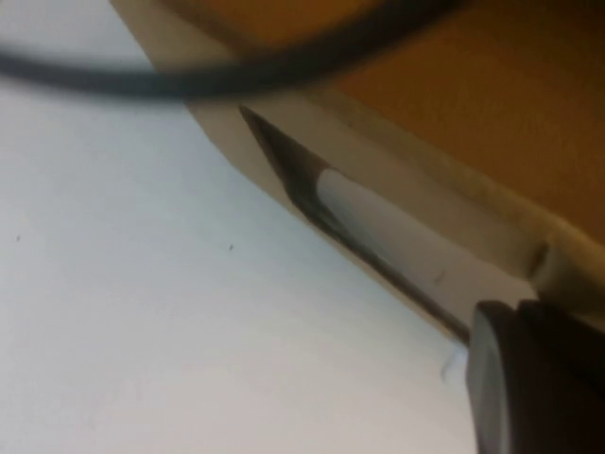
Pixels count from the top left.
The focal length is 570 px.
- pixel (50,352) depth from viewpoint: 407 mm.
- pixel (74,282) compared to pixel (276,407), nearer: Pixel (276,407).
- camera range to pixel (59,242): 441 mm.
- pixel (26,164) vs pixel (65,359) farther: Pixel (26,164).
